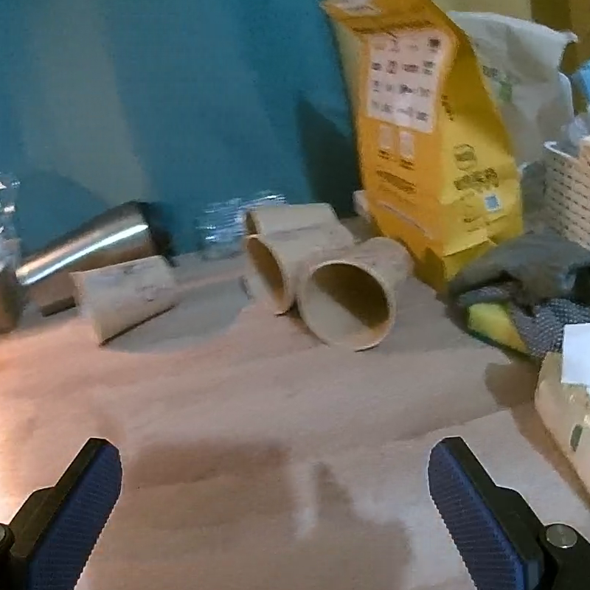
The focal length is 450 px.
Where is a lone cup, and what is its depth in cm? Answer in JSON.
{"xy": [127, 296], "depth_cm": 38.8}
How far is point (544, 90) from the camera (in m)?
0.308
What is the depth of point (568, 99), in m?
0.309
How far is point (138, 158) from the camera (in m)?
0.492
